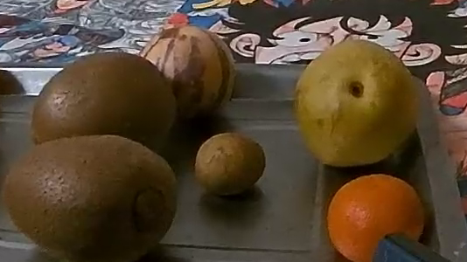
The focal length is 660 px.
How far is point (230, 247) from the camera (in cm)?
24.0
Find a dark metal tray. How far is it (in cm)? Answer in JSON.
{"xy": [242, 249], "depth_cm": 23.9}
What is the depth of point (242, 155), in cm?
26.6
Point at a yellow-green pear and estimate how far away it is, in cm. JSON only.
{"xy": [356, 102], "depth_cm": 25.0}
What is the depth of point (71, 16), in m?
0.522
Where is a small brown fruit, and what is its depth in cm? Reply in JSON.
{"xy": [229, 163], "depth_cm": 26.4}
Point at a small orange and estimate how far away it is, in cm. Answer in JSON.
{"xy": [373, 216], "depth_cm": 21.0}
